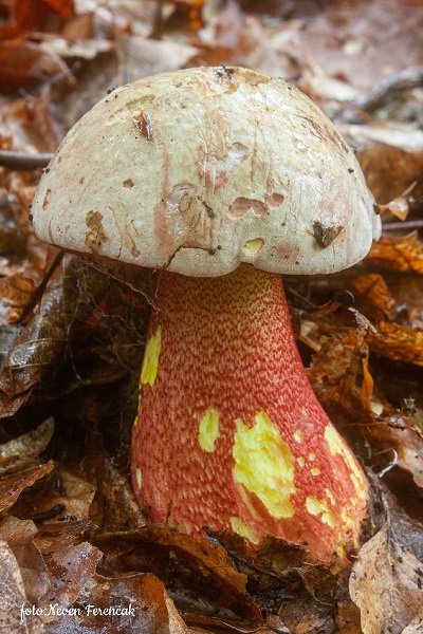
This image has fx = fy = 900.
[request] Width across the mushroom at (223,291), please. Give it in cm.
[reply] 10.1 cm.
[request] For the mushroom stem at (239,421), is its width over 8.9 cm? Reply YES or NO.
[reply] NO.
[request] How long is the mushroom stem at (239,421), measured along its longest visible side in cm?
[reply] 10.6 cm.
